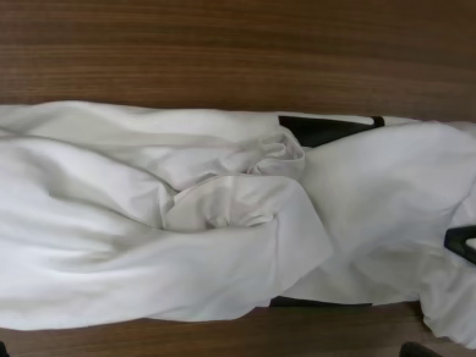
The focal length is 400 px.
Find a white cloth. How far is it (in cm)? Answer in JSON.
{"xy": [114, 213], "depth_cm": 24.4}
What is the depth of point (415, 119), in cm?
31.4
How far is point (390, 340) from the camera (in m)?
0.331
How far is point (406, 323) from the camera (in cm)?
33.3
